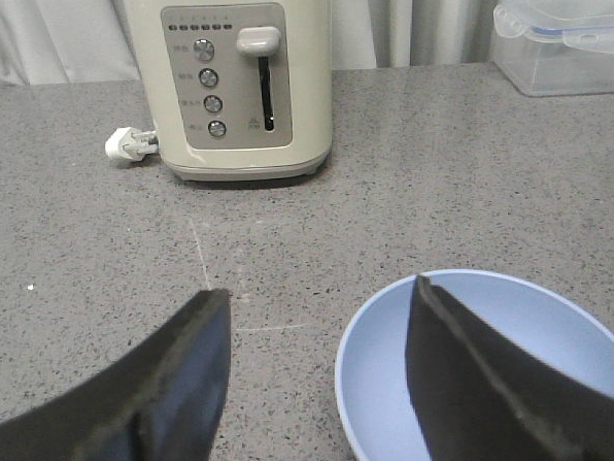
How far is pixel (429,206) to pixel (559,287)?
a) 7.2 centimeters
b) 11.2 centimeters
b)
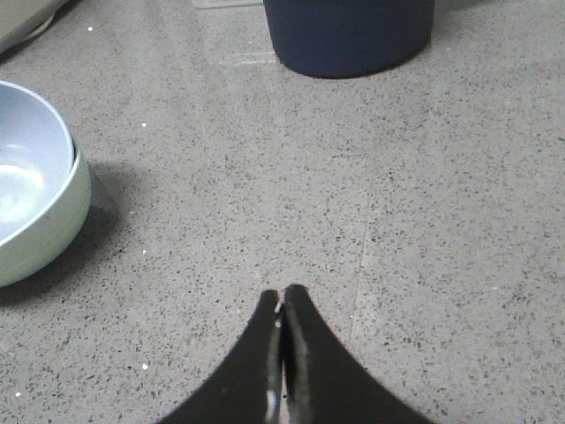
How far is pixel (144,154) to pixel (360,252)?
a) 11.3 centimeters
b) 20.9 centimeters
b)
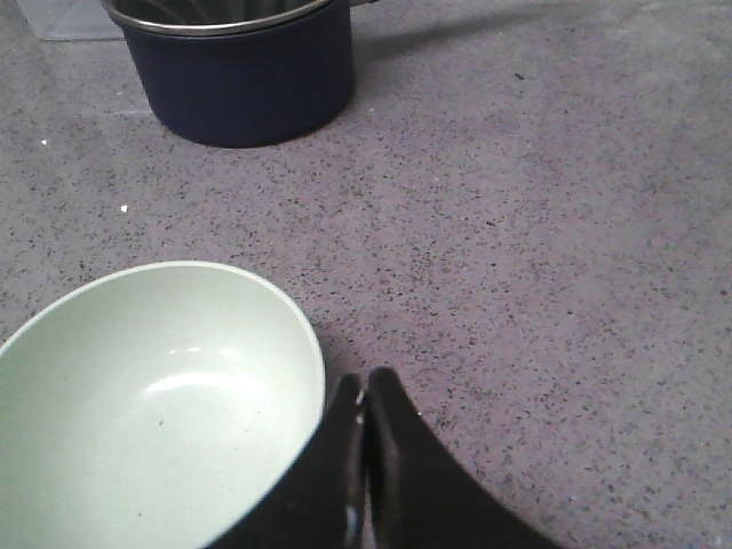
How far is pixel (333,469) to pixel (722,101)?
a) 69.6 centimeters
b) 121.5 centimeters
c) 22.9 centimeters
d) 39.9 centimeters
d)
